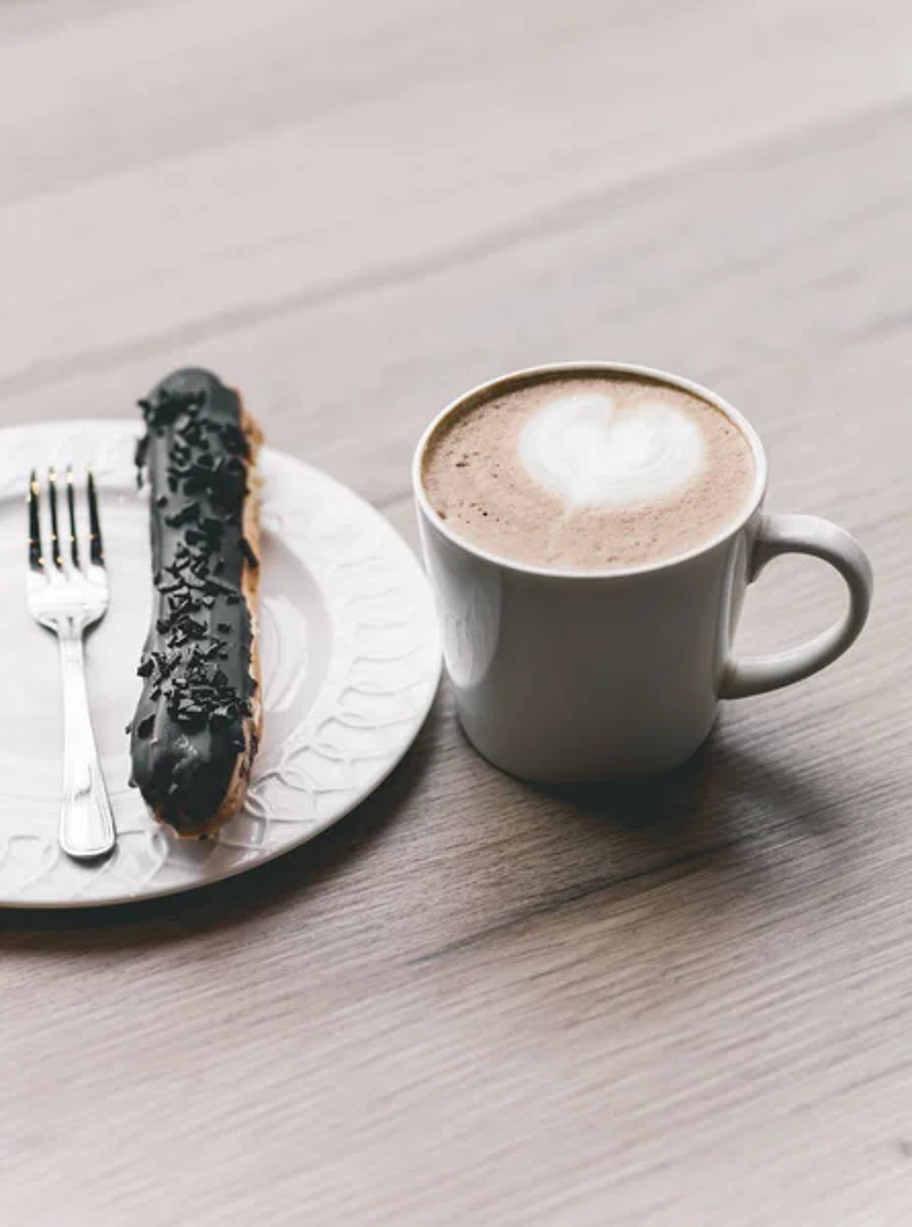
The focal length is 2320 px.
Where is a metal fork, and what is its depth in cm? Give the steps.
Location: (72, 616)
Endpoints: (52, 469), (88, 857)
Span in the image = √((88 − 52)² + (857 − 469)²) = 390 px
True span ≈ 10.3 cm
Depth = focal length × true span / span in the image = 2320 × 10.3 / 390 = 61.3 cm
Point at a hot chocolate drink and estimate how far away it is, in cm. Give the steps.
Location: (587, 471)
Endpoints: (424, 475), (755, 471)
Span in the image = √((755 − 424)² + (475 − 471)²) = 331 px
True span ≈ 8.2 cm
Depth = focal length × true span / span in the image = 2320 × 8.2 / 331 = 57.5 cm
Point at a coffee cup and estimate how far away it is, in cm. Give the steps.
Location: (614, 596)
Endpoints: (524, 371), (684, 759)
Span in the image = √((684 − 524)² + (759 − 371)²) = 420 px
True span ≈ 10.3 cm
Depth = focal length × true span / span in the image = 2320 × 10.3 / 420 = 56.9 cm
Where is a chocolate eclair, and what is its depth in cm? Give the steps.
Location: (201, 604)
Endpoints: (197, 833), (201, 371)
Span in the image = √((201 − 197)² + (833 − 371)²) = 462 px
True span ≈ 11.9 cm
Depth = focal length × true span / span in the image = 2320 × 11.9 / 462 = 59.8 cm
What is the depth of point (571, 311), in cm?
76.8
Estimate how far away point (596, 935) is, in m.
0.56
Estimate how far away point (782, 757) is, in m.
0.61
